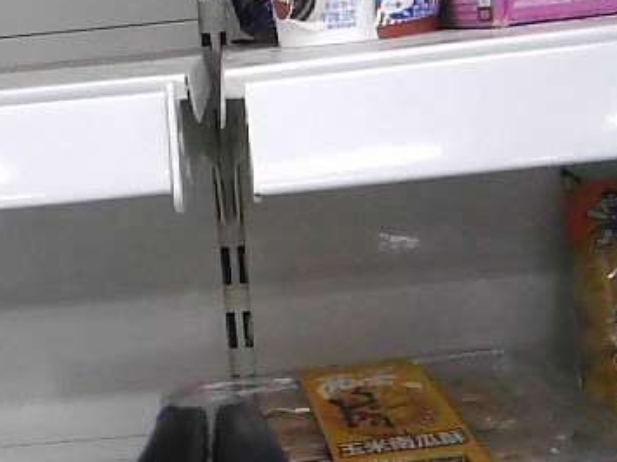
The camera sees the surface at x=232, y=124 at a depth of 0.224 m.
The camera sees the surface at x=482, y=200 at a depth of 0.609 m.
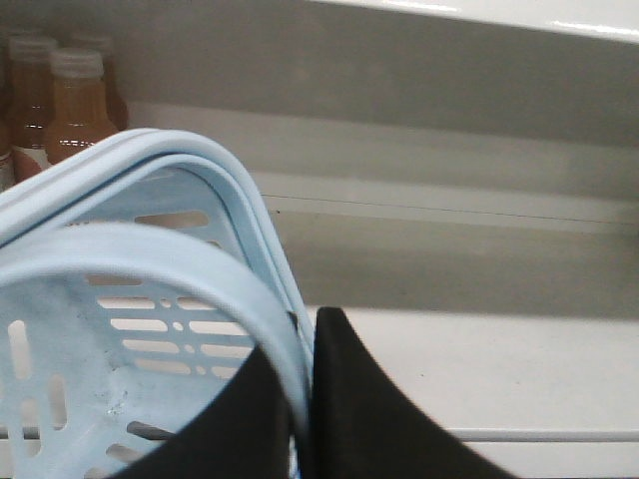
The camera sees the surface at x=351, y=277 at a depth of 0.493 m.
The camera sees the surface at x=612, y=133 at a depth of 0.641 m.
